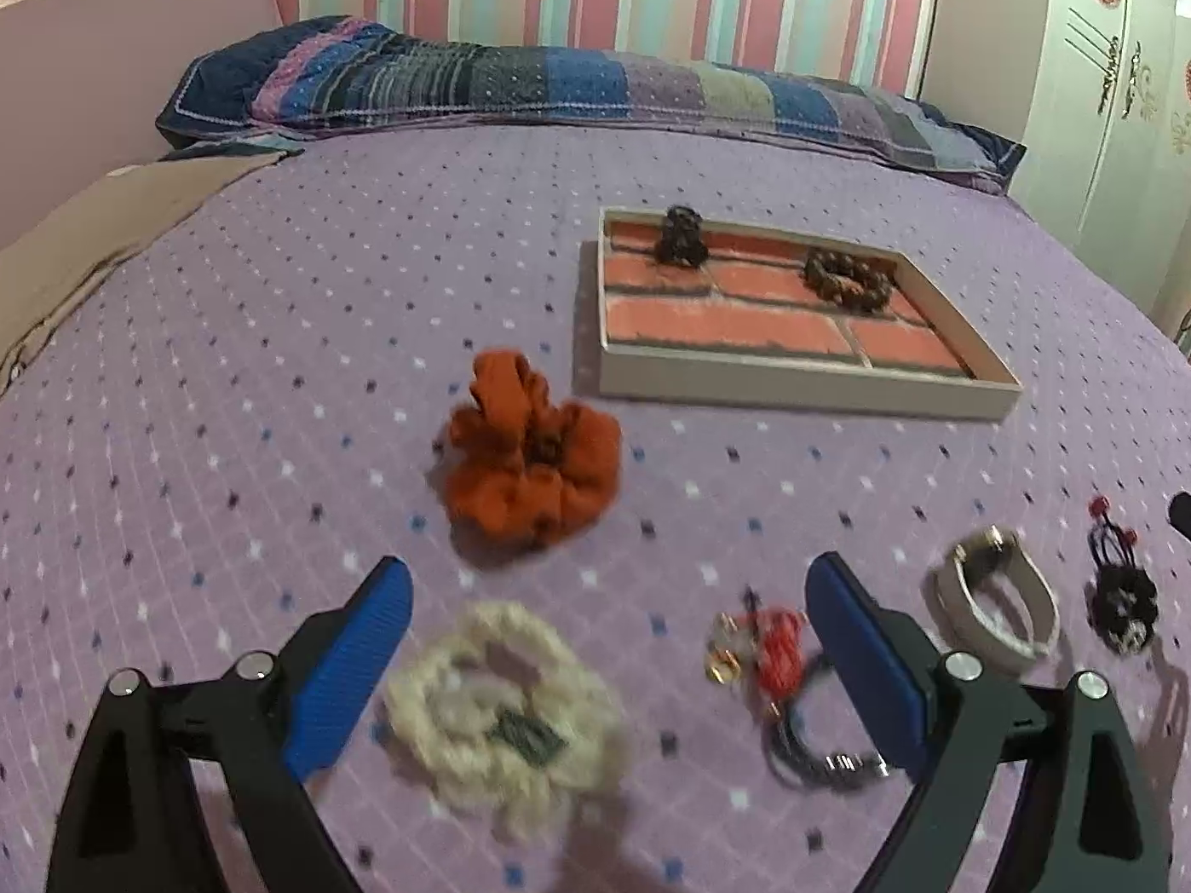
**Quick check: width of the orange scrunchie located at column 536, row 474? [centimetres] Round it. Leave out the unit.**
8

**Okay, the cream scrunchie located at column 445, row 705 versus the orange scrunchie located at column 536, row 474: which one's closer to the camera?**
cream scrunchie

